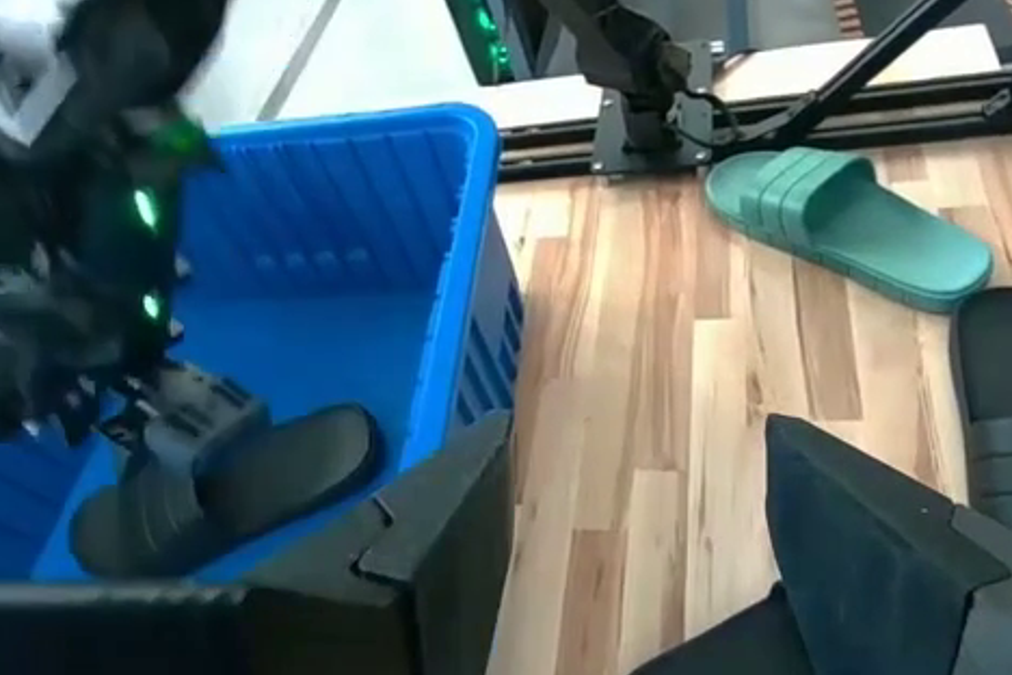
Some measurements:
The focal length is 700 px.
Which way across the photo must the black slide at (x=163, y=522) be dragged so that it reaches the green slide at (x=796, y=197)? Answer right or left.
right
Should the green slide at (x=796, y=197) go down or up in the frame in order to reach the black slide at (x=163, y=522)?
down
